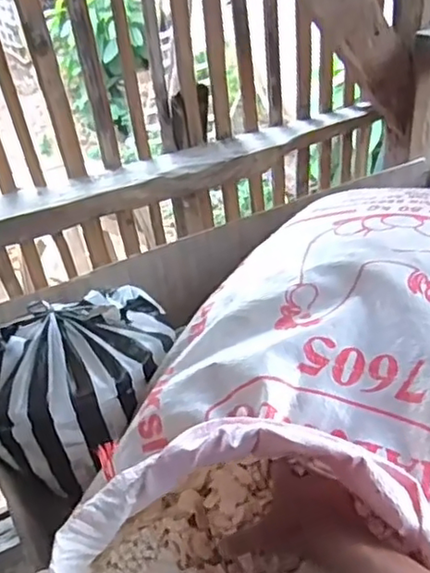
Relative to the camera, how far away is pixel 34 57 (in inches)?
35.43

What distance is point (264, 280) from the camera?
0.737 m

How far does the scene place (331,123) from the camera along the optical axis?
3.780 feet

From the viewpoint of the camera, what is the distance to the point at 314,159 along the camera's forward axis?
123.3cm

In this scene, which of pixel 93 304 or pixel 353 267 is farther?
pixel 93 304

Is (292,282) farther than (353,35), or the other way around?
(353,35)

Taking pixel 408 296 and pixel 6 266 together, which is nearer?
pixel 408 296

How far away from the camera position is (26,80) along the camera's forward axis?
2.987 feet

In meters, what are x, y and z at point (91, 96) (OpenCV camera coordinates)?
(-0.185, -0.285, 0.966)

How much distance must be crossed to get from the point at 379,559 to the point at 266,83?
849mm

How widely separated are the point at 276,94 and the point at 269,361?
0.639 metres

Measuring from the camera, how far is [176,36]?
97.6 cm

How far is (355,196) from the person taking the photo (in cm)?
87.9

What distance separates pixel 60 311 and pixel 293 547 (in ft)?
1.320

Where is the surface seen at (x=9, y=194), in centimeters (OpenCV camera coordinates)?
(-30.7, -13.5, 95.8)

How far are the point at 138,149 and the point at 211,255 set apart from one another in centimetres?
21.9

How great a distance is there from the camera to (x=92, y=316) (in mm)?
794

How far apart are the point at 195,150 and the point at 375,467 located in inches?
27.63

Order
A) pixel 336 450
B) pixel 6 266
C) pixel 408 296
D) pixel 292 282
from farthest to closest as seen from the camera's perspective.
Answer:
pixel 6 266, pixel 292 282, pixel 408 296, pixel 336 450

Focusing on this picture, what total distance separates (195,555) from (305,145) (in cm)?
78.7

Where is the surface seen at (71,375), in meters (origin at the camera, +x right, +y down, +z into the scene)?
(-0.170, 0.108, 0.740)

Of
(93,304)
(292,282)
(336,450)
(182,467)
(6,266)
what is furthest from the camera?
(6,266)

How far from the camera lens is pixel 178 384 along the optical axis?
2.182ft
